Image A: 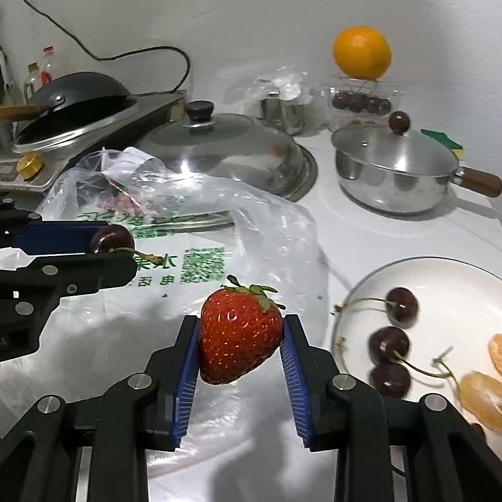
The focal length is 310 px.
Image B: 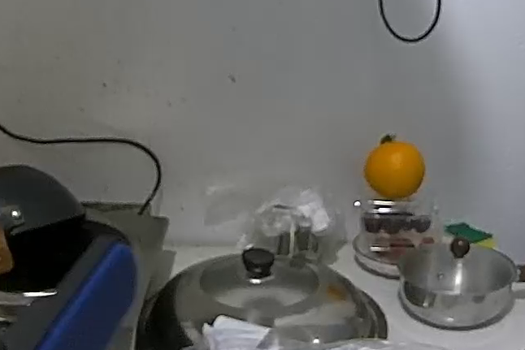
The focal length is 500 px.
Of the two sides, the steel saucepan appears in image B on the right.
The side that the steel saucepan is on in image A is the right.
